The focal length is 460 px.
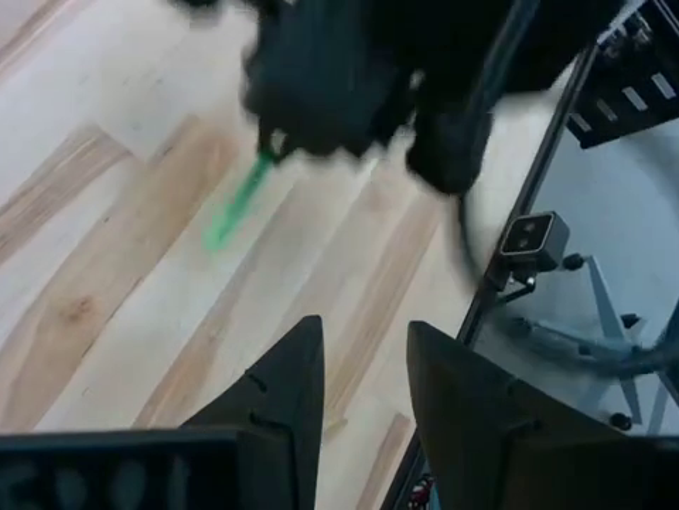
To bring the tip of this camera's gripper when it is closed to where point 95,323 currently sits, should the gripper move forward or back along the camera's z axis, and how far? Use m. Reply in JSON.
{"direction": "forward", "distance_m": 0.156}

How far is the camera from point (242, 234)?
1.034 ft

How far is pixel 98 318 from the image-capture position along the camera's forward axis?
0.267 metres

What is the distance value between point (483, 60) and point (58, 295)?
0.830 ft

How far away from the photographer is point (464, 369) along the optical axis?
0.261ft

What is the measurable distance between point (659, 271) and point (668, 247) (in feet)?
0.443

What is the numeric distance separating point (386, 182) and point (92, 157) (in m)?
0.216

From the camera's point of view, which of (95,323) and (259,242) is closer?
(95,323)

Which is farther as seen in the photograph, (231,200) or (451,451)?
(231,200)

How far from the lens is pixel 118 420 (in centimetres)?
26.5

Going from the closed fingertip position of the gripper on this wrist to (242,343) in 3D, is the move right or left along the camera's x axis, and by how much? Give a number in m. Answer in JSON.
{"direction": "left", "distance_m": 0.073}

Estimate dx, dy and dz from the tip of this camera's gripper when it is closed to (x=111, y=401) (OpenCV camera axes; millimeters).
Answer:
(-142, 66, 155)

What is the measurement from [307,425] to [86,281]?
241mm

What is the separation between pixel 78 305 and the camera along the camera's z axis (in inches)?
10.35

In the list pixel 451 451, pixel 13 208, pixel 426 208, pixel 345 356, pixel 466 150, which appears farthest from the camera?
pixel 426 208

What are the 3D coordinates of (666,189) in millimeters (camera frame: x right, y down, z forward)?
(1461, -294, 2061)

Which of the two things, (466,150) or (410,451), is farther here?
(410,451)

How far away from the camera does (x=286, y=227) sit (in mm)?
331

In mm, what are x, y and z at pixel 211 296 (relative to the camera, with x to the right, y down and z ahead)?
(-85, 27, 300)

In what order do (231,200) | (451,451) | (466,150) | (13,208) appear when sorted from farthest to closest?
(231,200) > (13,208) > (466,150) > (451,451)

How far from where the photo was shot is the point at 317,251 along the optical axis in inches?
13.38

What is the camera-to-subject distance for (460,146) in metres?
0.225

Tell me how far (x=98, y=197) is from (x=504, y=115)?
37.1 cm

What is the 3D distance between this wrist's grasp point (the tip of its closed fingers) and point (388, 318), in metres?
0.255

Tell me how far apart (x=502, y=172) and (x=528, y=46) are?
334 mm

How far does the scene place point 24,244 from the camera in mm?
254

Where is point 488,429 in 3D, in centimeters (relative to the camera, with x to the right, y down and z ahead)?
(2.1, 2.5, 6.5)
